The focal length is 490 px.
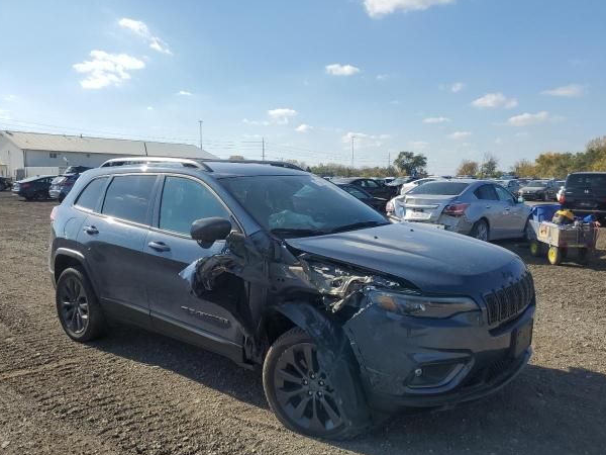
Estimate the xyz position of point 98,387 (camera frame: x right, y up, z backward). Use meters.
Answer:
(-1.64, -1.29, -3.96)

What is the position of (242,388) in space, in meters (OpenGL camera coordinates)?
(-0.48, -1.28, -3.92)

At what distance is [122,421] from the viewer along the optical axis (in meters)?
3.43

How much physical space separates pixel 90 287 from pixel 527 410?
3964 millimetres

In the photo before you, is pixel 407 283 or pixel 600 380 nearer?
pixel 407 283

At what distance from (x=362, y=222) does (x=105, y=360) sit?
8.75 feet

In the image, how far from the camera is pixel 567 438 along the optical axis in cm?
317

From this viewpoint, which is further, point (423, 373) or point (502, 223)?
point (502, 223)

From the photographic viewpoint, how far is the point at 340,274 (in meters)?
3.13

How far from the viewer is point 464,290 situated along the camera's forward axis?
2.95m

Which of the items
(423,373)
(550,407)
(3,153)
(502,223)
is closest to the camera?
(423,373)

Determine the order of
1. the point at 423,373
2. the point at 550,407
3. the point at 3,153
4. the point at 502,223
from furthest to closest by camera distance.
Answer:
the point at 3,153
the point at 502,223
the point at 550,407
the point at 423,373

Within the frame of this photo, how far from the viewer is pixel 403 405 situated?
2865 mm

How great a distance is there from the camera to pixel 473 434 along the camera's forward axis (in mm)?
3224

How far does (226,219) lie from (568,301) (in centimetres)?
498

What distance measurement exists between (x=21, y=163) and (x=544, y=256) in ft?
231

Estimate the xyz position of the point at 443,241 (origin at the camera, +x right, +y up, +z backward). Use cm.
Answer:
(106, -10, -368)

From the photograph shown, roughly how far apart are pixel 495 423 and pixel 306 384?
1347 millimetres

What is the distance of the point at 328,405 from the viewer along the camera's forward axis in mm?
3123

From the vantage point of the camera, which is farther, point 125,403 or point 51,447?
point 125,403

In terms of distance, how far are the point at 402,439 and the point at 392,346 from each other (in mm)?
780

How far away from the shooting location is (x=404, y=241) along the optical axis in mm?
3562

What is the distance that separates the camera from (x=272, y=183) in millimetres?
4227
